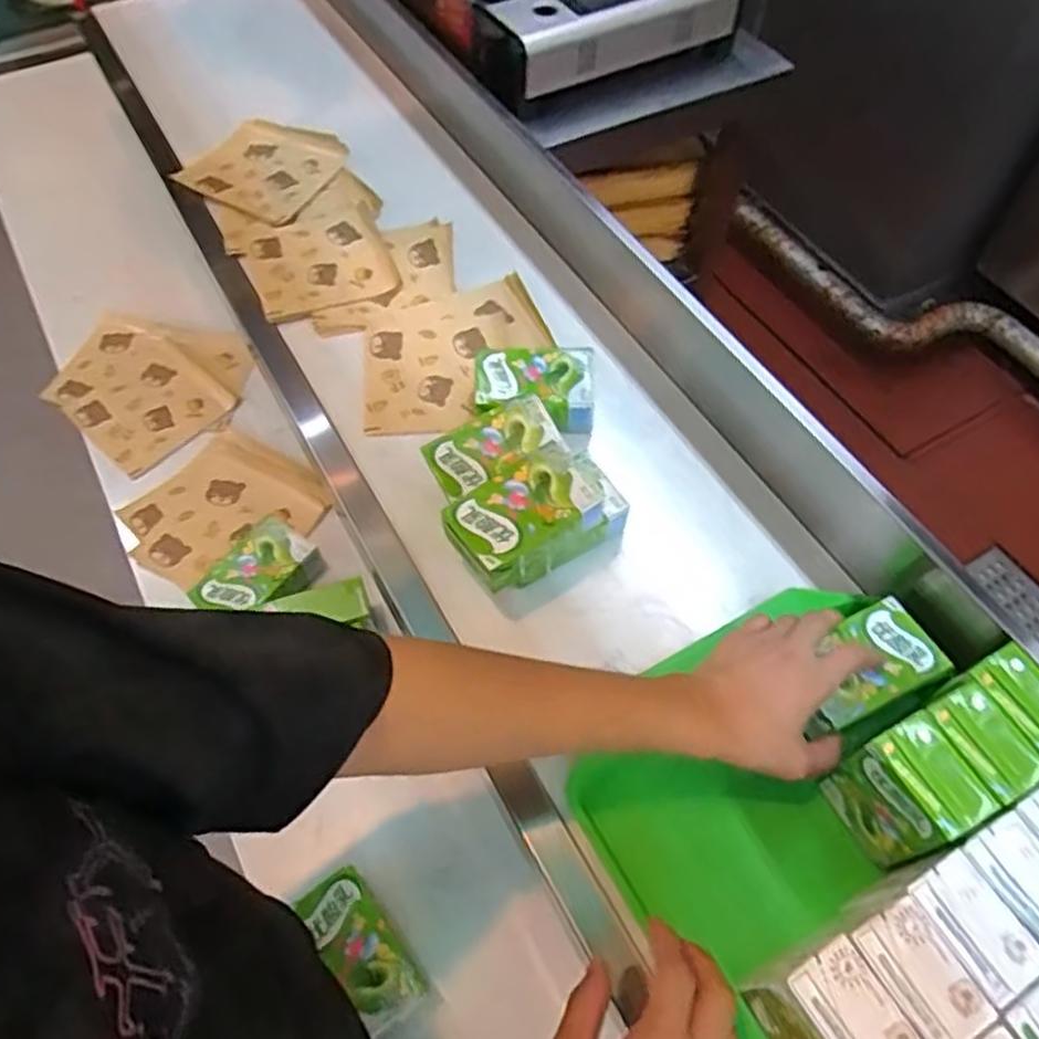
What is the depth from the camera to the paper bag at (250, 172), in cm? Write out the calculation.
Opposite edges: (171, 177), (348, 151)
True span across the view ≈ 21.0 cm
Span in pixels = √((348 − 171)² + (177 − 151)²) = 179 px
Focal length ≈ 790 px
Distance = focal length × true span ÷ span in pixels = 790 × 21.0 ÷ 179 = 92.7 cm
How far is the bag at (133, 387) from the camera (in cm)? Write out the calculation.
Opposite edges: (237, 338), (119, 469)
True span across the view ≈ 20.4 cm
Span in pixels = √((237 − 119)² + (469 − 338)²) = 176 px
Distance = focal length × true span ÷ span in pixels = 790 × 20.4 ÷ 176 = 91.6 cm
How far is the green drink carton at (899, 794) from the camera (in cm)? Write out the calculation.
Opposite edges: (855, 751), (932, 853)
True span across the view ≈ 8.1 cm
Span in pixels = √((932 − 855)² + (853 − 751)²) = 128 px
Distance = focal length × true span ÷ span in pixels = 790 × 8.1 ÷ 128 = 50.0 cm
